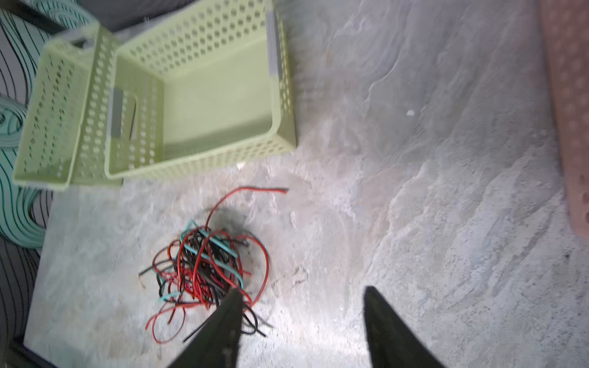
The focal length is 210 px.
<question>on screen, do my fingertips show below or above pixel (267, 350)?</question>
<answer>above</answer>
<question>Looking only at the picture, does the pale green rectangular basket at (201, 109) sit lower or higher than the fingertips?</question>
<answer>higher</answer>
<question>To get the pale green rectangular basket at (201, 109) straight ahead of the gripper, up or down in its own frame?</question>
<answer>up</answer>
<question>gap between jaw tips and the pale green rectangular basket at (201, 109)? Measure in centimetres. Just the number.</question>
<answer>37.2</answer>
